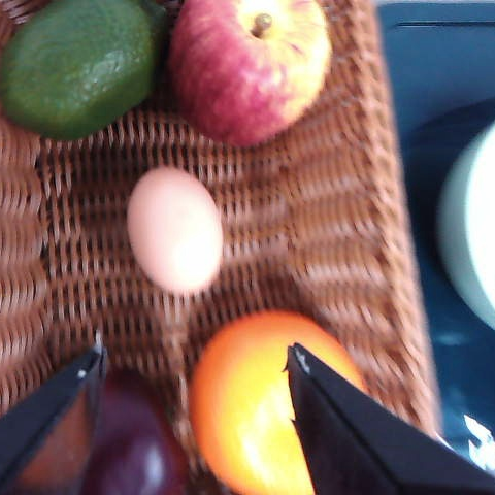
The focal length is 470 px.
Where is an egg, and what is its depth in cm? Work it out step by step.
Position in the image: (173, 217)
Endpoints: (174, 169), (174, 292)
Size in the image = 292 - 169 = 123 px
True size: about 5.6 cm
Distance = focal length * true size / size in the image = 470 * 5.6 / 123 = 21.4 cm
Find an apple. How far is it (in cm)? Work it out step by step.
Position in the image: (249, 59)
Endpoints: (170, 73), (325, 73)
Size in the image = 325 - 170 = 155 px
True size: about 6.7 cm
Distance = focal length * true size / size in the image = 470 * 6.7 / 155 = 20.3 cm
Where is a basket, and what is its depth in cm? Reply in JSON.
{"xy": [34, 270], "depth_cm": 22.3}
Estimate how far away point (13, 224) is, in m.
0.212
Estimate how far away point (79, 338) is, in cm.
23.3
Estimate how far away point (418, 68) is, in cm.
28.6
